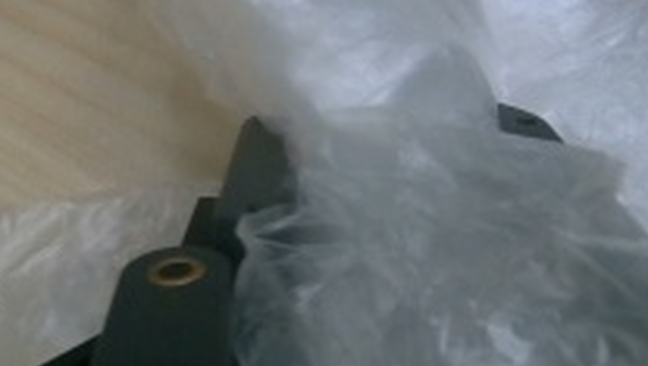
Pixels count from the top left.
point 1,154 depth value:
135 millimetres
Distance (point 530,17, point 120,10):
92 millimetres
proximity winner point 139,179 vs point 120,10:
point 139,179
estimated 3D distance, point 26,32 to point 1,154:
29 millimetres
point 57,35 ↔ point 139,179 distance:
42 millimetres
